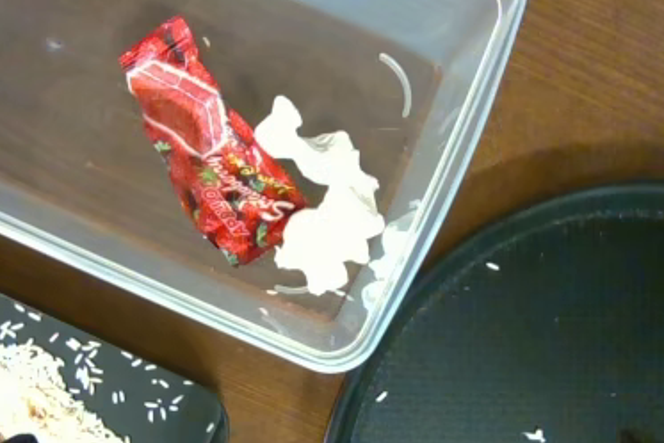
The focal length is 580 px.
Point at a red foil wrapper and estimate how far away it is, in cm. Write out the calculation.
Location: (237, 193)
Edges: (137, 45), (273, 246)
Apparent span = sqrt((273 - 137)^2 + (246 - 45)^2) = 243 px
Actual span: about 12.8 cm
Depth = focal length * actual span / apparent span = 580 * 12.8 / 243 = 30.6 cm
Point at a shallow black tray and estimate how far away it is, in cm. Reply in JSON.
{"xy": [654, 308], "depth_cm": 32.5}
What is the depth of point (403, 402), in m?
0.318
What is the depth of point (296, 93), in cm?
32.4
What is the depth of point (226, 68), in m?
0.324
